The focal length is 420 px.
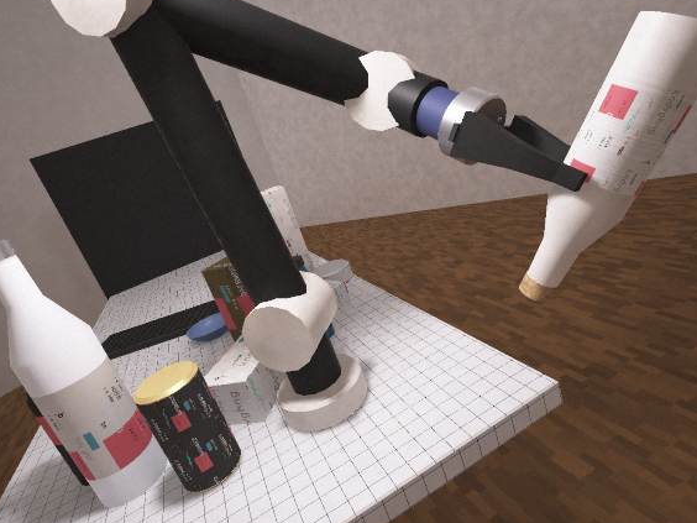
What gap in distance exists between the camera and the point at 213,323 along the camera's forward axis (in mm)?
869

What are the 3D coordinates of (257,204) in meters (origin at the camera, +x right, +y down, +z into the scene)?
(-0.092, -0.057, 0.428)

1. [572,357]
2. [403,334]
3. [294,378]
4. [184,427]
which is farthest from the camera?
[572,357]

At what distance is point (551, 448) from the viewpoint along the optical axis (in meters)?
1.07

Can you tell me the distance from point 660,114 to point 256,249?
34.6 centimetres

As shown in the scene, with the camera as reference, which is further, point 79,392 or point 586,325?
point 586,325

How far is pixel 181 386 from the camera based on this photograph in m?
0.41

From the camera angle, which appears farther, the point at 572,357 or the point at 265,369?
the point at 572,357

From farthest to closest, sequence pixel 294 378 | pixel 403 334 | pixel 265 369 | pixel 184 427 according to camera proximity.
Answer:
1. pixel 403 334
2. pixel 265 369
3. pixel 294 378
4. pixel 184 427

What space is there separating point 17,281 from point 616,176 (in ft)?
1.75

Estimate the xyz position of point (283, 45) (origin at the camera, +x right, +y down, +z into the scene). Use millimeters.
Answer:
(-63, -212, 414)

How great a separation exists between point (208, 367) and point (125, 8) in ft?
1.75

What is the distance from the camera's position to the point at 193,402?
16.51 inches

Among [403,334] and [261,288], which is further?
[403,334]

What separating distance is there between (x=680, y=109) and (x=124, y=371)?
900 millimetres

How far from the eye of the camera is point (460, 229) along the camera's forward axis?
2.84m

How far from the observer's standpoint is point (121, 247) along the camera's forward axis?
149.2 centimetres

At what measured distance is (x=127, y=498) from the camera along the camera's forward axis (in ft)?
1.52

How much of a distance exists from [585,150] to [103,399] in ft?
1.67

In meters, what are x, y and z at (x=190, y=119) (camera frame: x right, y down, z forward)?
(-0.145, -0.131, 0.389)

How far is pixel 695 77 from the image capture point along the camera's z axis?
27.9 cm

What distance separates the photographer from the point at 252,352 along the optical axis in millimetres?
457

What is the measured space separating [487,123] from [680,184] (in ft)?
8.59
